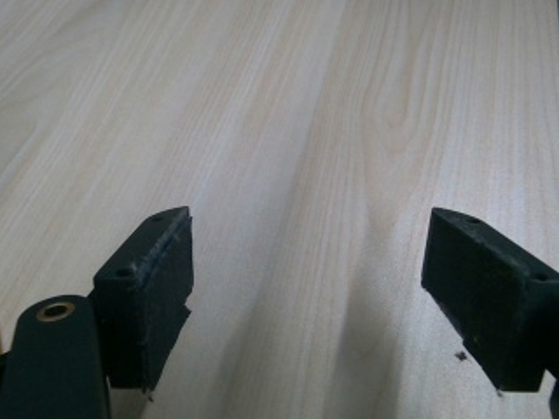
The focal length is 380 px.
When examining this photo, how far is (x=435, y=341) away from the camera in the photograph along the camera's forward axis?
12.1cm

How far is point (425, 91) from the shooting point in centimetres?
17.3

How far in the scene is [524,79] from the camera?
17.3 centimetres

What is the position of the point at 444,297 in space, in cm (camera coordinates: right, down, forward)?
(3.9, 2.1, 9.0)

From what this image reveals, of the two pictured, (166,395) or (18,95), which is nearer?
(166,395)

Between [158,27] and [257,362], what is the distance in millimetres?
181

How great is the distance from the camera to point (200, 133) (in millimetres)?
168

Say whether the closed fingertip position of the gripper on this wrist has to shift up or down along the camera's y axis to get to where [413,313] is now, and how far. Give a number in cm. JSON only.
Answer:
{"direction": "down", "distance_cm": 2.7}

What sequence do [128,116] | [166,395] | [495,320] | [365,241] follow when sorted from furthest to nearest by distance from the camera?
[128,116] → [365,241] → [166,395] → [495,320]

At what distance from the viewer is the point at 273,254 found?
13.9cm

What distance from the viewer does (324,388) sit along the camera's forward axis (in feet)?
0.382

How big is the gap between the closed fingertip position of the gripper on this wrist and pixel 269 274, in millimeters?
29

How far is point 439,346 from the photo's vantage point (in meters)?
0.120

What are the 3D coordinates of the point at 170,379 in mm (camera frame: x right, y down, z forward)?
(-35, 54, 120)

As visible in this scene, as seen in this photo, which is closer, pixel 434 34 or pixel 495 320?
pixel 495 320

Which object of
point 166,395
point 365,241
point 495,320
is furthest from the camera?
point 365,241

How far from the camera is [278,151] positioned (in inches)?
6.34

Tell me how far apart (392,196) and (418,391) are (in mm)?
69

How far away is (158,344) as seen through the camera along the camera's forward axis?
2.99 inches

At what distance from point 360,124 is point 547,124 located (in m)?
0.078

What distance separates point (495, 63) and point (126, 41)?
0.186 meters

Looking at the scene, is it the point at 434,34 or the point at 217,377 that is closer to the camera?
the point at 217,377

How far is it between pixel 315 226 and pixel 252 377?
57 millimetres

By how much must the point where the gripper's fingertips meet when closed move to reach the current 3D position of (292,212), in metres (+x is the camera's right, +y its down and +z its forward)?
(-0.004, -0.007, 0.033)

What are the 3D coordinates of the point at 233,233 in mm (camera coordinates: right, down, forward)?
(-17, 9, 144)

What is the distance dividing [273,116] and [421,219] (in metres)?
0.077

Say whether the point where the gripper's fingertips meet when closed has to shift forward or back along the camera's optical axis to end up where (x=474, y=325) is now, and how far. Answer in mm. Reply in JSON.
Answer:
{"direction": "back", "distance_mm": 33}
